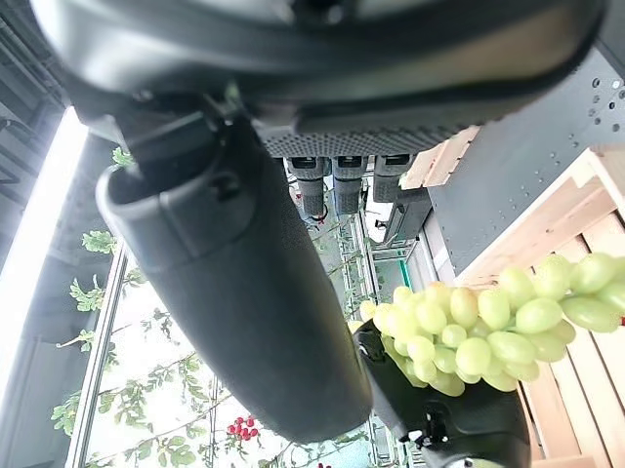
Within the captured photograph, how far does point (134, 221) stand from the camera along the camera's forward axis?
5.2cm

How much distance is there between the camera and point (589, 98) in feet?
1.427

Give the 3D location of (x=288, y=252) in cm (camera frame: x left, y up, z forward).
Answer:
(0.5, -0.2, 6.3)

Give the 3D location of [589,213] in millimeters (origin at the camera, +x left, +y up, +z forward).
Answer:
(-370, 39, 387)

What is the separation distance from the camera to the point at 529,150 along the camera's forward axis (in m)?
0.569

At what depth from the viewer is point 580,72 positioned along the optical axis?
1.458 feet

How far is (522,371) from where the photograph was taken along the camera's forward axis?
6.55 inches

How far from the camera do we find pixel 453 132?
0.212ft

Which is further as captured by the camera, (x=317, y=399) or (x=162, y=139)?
(x=317, y=399)

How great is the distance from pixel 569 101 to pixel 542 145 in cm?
8.4

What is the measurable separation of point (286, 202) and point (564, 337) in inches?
7.22

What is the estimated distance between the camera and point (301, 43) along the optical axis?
0.044 meters

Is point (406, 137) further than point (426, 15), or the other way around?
point (406, 137)

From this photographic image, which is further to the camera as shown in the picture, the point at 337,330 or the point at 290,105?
the point at 337,330

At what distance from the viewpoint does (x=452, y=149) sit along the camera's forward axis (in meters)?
0.737

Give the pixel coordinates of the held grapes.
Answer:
(469,331)

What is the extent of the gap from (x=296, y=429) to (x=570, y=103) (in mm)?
637

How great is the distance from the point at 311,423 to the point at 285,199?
60 mm
